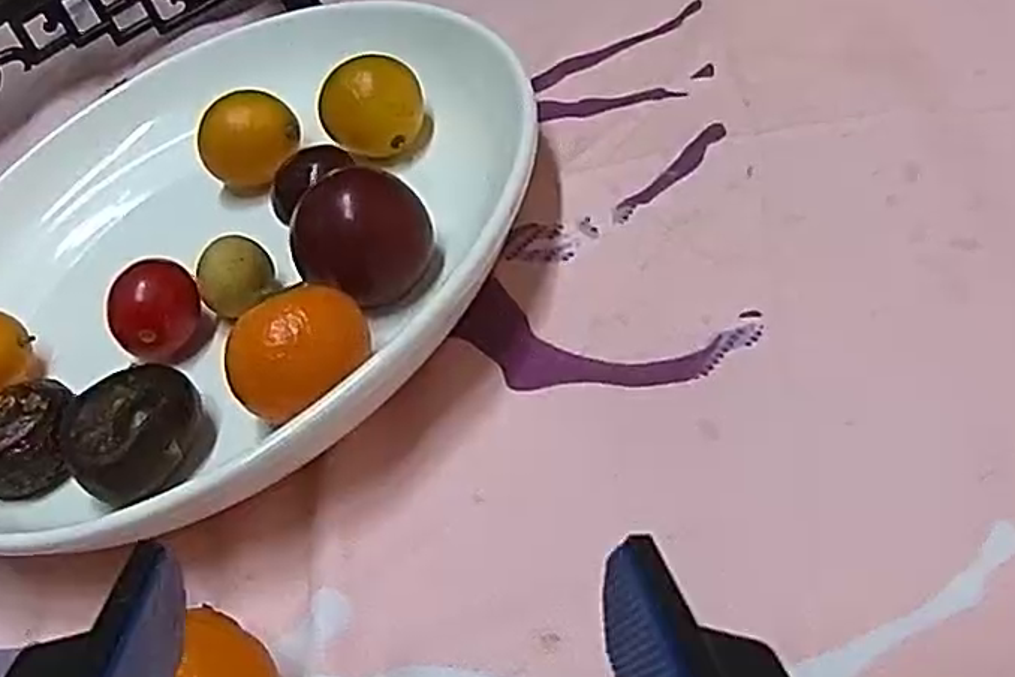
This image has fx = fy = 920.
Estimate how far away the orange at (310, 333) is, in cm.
23.3
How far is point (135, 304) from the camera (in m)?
0.274
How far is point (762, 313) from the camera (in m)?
0.221
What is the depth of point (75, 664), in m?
0.088
